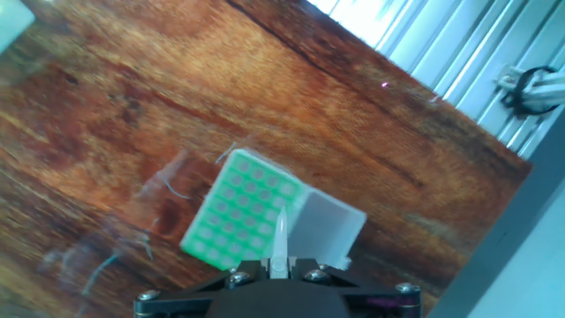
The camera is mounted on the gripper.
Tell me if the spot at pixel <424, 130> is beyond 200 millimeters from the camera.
Yes
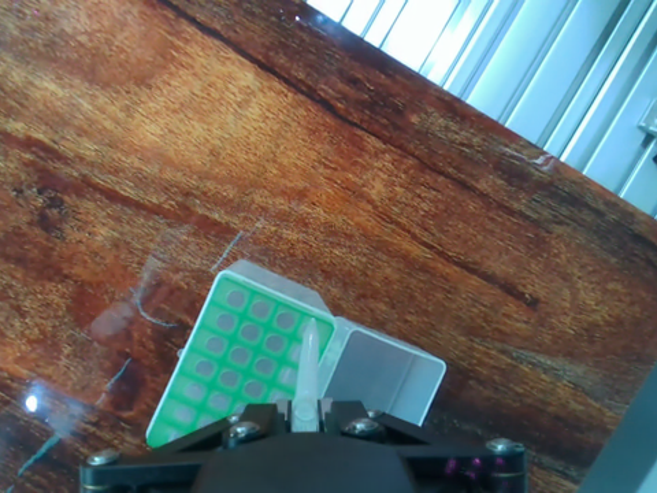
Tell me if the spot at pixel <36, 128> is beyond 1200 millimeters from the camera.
No
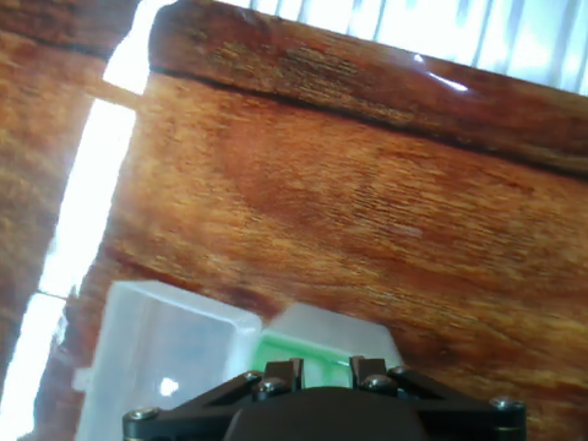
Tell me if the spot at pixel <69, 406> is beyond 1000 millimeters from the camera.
No
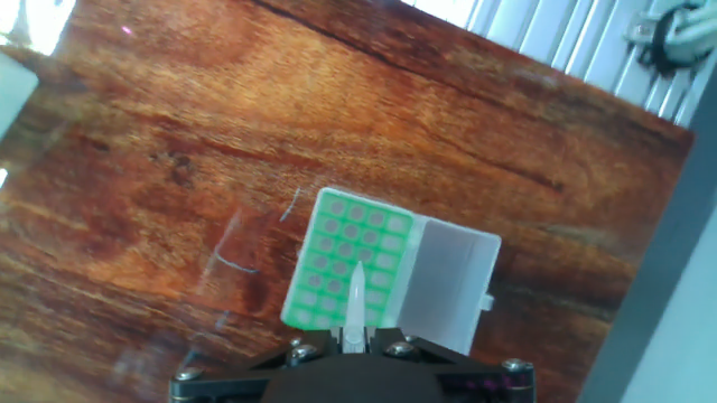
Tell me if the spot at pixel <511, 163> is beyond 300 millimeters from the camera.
Yes
